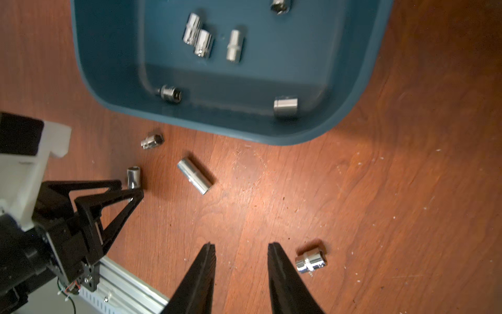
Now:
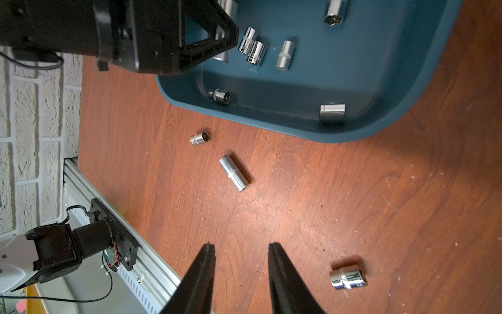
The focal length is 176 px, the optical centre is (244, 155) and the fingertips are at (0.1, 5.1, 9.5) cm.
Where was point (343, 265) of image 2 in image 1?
[306, 249]
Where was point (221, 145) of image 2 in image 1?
[178, 147]
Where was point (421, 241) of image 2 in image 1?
[367, 218]
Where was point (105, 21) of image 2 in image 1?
out of view
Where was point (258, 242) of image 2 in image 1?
[227, 240]
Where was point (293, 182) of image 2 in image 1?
[256, 178]
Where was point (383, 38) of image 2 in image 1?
[328, 29]
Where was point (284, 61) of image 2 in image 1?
[234, 54]
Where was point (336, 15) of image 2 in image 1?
[283, 2]
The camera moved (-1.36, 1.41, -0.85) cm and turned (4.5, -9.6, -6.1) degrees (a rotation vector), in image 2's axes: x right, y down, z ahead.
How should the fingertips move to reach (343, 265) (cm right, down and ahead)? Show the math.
Same point in image 1: (306, 249)
Lens distortion: small
With the camera's turn undone = (306, 249) rotated by (-4.5, 9.6, 6.1) degrees = (333, 284)
Parallax in y = 284 - 265 = 19 px
Pixels from centre = 284 - 155 = 129 px
Depth = (focal length * move down - pixels from centre * move ahead) / parallax = (176 * 1.41 - 129 * (-0.85)) / 19 = (248.16 - (-109.65)) / 19 = 357.81 / 19 = 18.8 cm
Right of the camera ~ 10.6 cm
Down from the camera ~ 11.0 cm
Offset = (right, down, depth) - fingertips = (10.6, 11.0, 18.8) - (0.1, 5.1, 9.5) = (10.5, 5.9, 9.3) cm
If I closed now, would that point be between the fingertips? no
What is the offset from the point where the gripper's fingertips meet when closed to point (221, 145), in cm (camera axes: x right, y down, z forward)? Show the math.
Same point in image 1: (178, 147)
Lens distortion: small, but non-square pixels can throw off triangulation
Estimated depth ~ 24.5 cm
Right of the camera = (x - centre x) * depth / focal length = (221 - 244) * 24.5 / 176 = -3.2 cm
Down from the camera = (y - centre y) * depth / focal length = (145 - 155) * 24.5 / 176 = -1.4 cm
Offset = (right, down, depth) - fingertips = (-3.2, -1.4, 24.5) - (0.1, 5.1, 9.5) = (-3.3, -6.5, 15.0) cm
If I closed now, would that point be between the fingertips? no
